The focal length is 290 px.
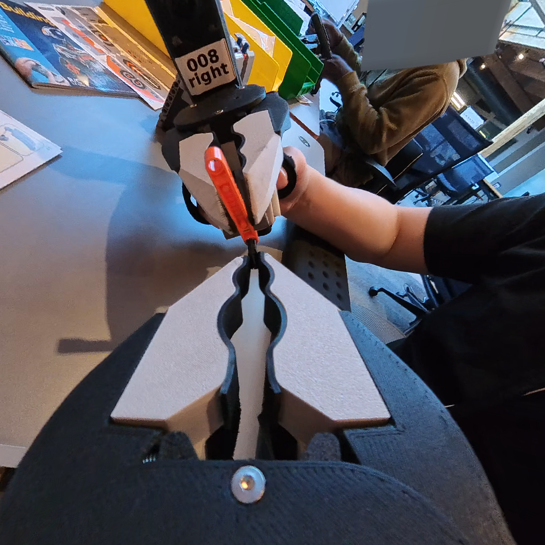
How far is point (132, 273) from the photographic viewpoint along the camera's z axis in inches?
8.34

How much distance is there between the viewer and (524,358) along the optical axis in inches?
10.77

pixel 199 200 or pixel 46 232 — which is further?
pixel 46 232

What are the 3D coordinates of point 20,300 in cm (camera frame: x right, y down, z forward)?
(-14.5, 1.6, 15.6)

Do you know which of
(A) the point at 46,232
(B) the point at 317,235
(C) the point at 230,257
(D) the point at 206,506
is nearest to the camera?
(D) the point at 206,506

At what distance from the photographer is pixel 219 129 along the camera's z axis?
212 millimetres

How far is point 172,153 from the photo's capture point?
189mm

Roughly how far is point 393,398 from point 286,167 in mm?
167

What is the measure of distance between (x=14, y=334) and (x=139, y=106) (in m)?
0.303

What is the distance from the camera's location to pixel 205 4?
19.0 cm

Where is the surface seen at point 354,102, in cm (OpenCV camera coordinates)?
(29.4, -62.4, 111.2)

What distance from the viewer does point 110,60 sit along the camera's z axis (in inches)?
13.98

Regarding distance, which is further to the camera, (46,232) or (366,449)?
(46,232)

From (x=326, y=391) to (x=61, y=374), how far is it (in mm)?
154

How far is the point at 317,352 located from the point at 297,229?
0.312 meters

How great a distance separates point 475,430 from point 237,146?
0.314 meters

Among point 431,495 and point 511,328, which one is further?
point 511,328

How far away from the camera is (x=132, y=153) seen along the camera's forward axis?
0.947ft

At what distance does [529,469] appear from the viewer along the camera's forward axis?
0.766 ft

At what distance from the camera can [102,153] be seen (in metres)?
0.263

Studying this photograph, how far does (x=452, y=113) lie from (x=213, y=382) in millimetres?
1861

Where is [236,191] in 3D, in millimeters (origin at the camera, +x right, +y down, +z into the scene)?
(-17, -36, 128)

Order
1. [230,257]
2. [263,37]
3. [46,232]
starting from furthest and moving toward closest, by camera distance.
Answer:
[263,37] → [230,257] → [46,232]
